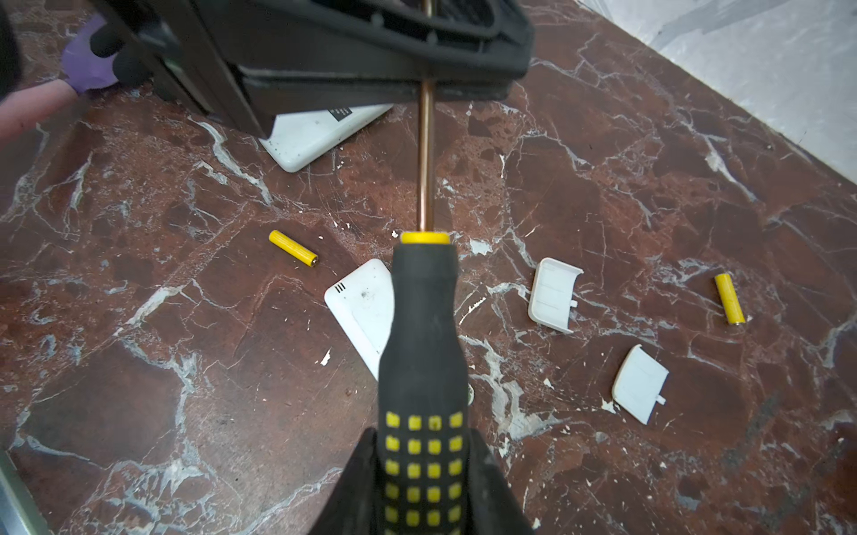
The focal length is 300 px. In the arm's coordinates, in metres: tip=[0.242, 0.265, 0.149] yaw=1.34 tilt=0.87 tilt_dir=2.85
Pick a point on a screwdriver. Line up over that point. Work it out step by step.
Screwdriver: at (425, 324)
Going straight down, the gripper lands at: (413, 442)
Error right in the picture: about 0.001 m
Error up in the picture: about 0.027 m
Picture right, in the arm's axes = (cos(yaw), sin(yaw)) = (cos(1.34), sin(1.34)) = (0.229, 0.973)
Picture up, in the arm's axes = (-sin(yaw), cos(yaw)) = (-0.973, 0.229)
Move = error right * picture right + error up * picture up = 0.001 * (0.229, 0.973) + 0.027 * (-0.973, 0.229) = (-0.026, 0.007) m
Target = tip + move = (0.242, 0.265) + (-0.026, 0.007) = (0.216, 0.272) m
Length of the move = sqrt((-0.026)^2 + 0.007^2) = 0.027 m
Already lined up (within 0.02 m)? 0.027 >= 0.02, so no
